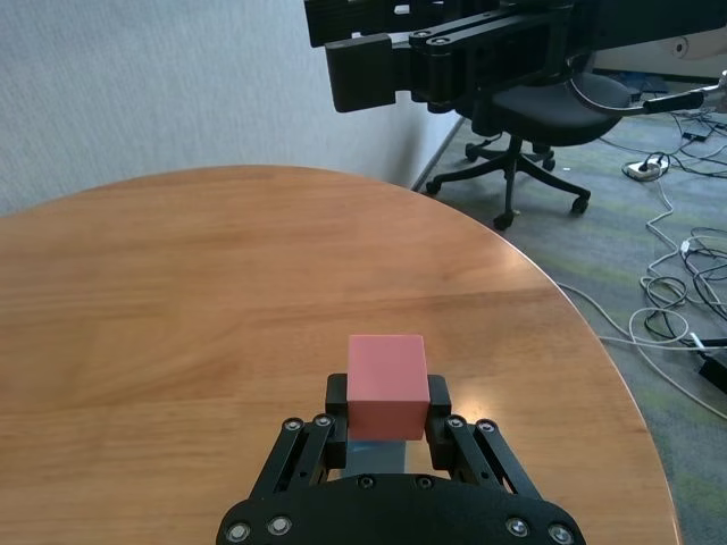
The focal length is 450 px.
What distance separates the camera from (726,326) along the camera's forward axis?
50.49 inches

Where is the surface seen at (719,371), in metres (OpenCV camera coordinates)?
(0.927, 0.243, 1.133)

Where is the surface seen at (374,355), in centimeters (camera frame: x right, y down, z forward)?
(0.6, 2.9, 16.5)

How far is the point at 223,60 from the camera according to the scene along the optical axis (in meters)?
0.68

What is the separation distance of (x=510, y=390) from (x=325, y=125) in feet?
2.92

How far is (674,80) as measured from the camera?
2593mm

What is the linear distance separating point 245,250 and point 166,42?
37.7 centimetres

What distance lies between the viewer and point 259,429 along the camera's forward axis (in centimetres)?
25.6

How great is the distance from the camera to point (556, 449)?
24.2 centimetres

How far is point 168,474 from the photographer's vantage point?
0.24 metres

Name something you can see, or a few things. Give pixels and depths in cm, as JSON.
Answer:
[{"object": "office chair", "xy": [534, 126], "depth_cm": 133.4}, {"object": "pink block", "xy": [386, 383], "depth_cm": 15.6}]

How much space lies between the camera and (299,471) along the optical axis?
0.12 m

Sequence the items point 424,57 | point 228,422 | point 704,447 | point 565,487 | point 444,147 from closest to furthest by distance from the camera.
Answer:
point 424,57, point 565,487, point 228,422, point 704,447, point 444,147

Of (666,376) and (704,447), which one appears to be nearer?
(704,447)

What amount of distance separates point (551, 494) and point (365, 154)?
1.18 m

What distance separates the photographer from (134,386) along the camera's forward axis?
28.1 centimetres

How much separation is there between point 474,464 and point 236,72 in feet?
2.44

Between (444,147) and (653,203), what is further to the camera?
(444,147)
